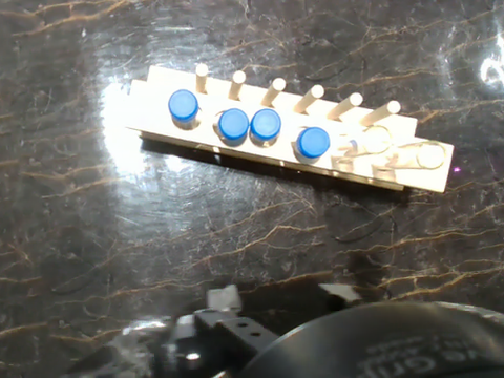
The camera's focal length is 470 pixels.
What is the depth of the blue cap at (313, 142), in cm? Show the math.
True size ≈ 2.1 cm
Opposite edges: (302, 154), (324, 131)
Apparent size = √((324 − 302)² + (154 − 131)²) = 32 px
Distance from the camera = focal length × true size / apparent size = 470 × 2.1 / 32 = 30.8 cm
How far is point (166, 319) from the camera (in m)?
0.425
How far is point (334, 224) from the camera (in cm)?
42.7
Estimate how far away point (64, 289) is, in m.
0.425
